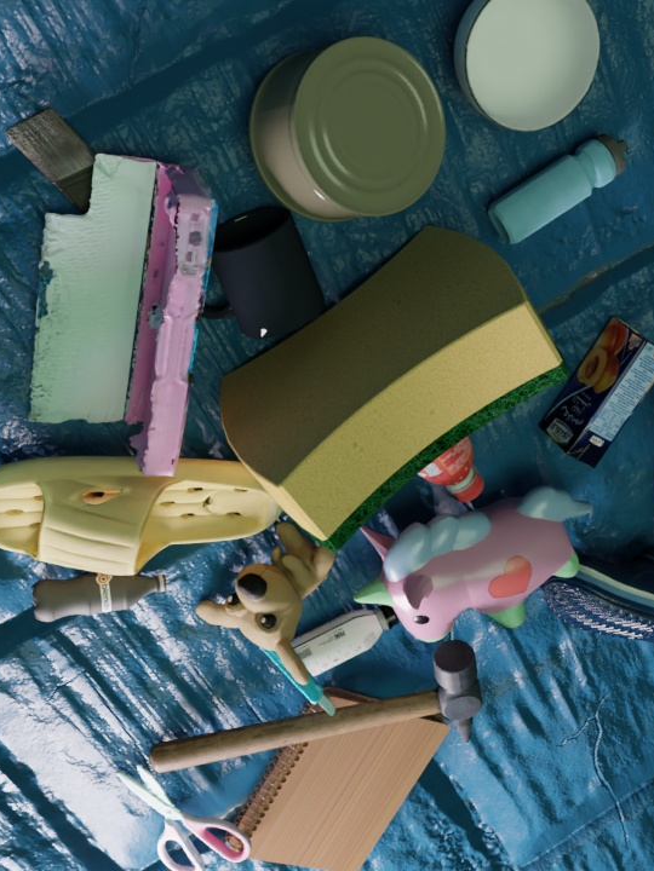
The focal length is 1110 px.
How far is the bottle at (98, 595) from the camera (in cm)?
95.3
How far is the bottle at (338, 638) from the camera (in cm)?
106.8
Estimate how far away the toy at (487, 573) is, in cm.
104.6
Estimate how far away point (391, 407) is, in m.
0.832
